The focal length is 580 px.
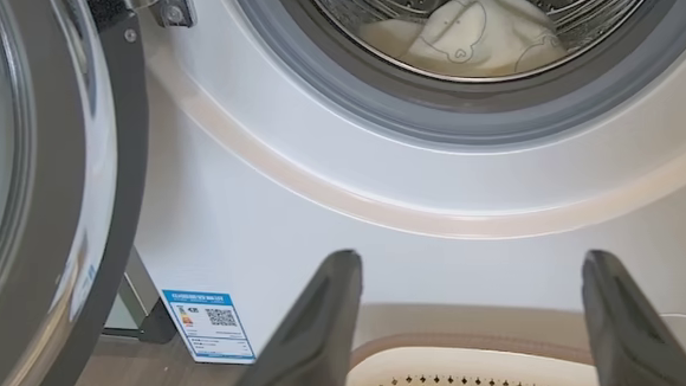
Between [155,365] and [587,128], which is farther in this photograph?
[155,365]

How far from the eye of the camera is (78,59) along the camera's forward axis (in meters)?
0.26

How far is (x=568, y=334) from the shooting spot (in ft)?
1.73

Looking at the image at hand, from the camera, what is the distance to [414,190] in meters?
0.47

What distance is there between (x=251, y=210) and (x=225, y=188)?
0.03 metres

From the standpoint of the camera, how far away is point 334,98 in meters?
0.43

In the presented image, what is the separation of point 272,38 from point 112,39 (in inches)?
3.82

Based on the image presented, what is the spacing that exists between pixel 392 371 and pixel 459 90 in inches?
10.04

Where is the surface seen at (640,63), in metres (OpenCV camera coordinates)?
(0.196, -0.087, 0.356)

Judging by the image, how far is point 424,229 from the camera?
0.48 m

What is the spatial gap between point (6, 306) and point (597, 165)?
0.37 m

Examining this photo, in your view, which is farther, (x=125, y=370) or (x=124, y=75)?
(x=125, y=370)

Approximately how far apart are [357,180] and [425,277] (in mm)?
111

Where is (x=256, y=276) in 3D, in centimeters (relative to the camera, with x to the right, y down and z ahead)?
(-7.8, 7.7, 56.2)

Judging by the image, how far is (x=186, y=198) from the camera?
51.2cm

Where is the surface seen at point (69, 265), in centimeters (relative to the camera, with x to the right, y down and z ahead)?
(-11.8, 3.2, 28.3)

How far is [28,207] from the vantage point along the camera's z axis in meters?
0.32

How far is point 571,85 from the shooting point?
39.1 cm

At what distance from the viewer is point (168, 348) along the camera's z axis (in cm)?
75.2

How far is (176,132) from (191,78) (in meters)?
0.04
